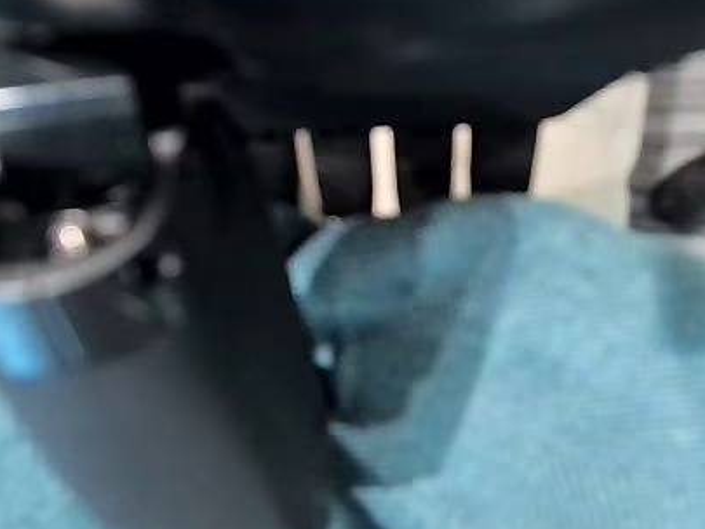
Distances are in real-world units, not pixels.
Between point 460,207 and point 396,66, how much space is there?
0.043m

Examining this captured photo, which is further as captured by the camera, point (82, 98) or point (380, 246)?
point (380, 246)

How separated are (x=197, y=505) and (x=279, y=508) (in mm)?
12

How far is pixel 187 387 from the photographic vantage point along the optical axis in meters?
0.068

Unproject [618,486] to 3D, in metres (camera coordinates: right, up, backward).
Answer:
(0.043, -0.036, -0.083)

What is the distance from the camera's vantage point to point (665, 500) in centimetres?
8.2

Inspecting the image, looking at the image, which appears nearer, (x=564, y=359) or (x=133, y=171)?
(x=133, y=171)

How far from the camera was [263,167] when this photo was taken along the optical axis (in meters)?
0.106

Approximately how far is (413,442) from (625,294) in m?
0.046

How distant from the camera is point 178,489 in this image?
0.076 meters

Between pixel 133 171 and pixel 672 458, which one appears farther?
pixel 672 458

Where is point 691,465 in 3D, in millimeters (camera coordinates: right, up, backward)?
(56, -33, -83)

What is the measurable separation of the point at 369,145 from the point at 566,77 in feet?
0.184

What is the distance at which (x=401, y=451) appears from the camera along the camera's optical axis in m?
0.089

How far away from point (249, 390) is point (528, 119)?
54 millimetres

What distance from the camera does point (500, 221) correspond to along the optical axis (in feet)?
0.308

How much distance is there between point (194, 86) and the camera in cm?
6.3

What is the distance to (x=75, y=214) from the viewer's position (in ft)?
0.199

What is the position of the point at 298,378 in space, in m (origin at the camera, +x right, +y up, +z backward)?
(-0.008, -0.017, -0.080)

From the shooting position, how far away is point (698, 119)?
1.890 feet

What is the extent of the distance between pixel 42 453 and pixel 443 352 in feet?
0.191
